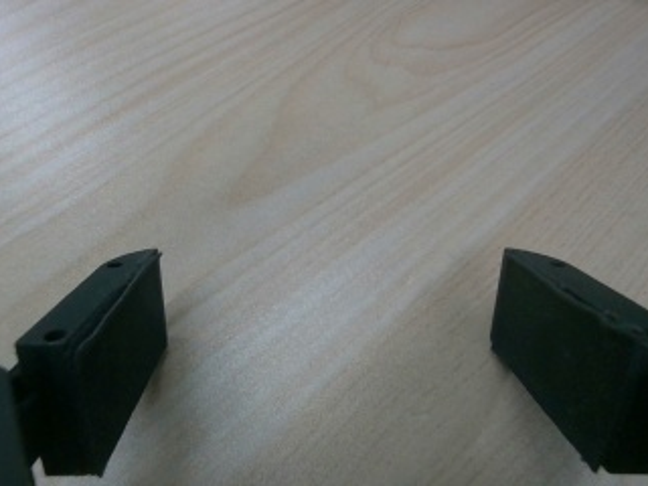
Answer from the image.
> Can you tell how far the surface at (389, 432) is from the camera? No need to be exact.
10 cm.
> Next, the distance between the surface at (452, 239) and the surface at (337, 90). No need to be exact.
~7 cm
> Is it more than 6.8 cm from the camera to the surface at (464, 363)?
yes
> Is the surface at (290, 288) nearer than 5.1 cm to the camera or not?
no
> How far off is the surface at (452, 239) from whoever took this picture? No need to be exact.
Estimated at 13 cm.
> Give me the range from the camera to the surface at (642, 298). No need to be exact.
It's 12 cm away.
